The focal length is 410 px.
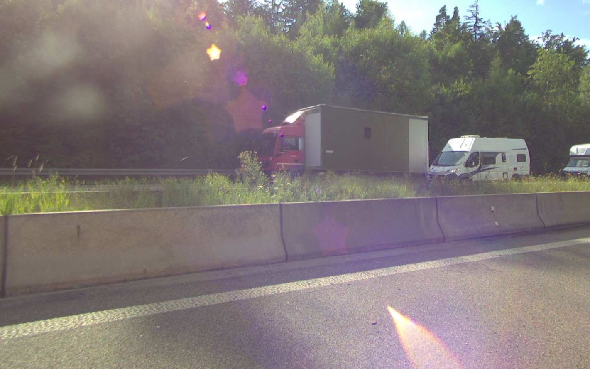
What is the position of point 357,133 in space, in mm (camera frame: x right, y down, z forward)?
(3280, -2600, 21373)

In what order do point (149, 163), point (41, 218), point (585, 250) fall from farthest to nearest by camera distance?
point (149, 163), point (585, 250), point (41, 218)

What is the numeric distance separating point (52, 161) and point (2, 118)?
5291 millimetres

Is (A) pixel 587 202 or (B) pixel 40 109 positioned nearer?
(A) pixel 587 202

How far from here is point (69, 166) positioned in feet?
68.3

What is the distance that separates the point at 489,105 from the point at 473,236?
4229cm

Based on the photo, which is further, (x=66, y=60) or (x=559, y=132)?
(x=559, y=132)

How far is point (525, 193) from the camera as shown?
972cm

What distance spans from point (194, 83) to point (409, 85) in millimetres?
18252

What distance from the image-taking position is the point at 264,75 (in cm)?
2934

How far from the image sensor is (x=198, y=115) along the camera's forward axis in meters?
28.0

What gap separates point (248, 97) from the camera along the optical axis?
29.4 m

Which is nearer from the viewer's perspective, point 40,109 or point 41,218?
point 41,218

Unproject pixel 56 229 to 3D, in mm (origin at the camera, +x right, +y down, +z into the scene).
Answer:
(-2829, 502, 4924)

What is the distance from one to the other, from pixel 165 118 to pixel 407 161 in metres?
18.6

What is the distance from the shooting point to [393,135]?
897 inches

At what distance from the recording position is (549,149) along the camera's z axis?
4903 cm

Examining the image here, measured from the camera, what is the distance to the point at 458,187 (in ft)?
32.5

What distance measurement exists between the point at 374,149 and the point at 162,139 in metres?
12.8

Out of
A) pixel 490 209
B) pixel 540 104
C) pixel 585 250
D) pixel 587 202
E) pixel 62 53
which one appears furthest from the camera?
pixel 540 104

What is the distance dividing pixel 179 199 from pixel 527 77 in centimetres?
5480

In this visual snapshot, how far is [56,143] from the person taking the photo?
76.3 feet

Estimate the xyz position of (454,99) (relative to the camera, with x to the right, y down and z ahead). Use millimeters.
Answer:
(17612, -9053, 44497)
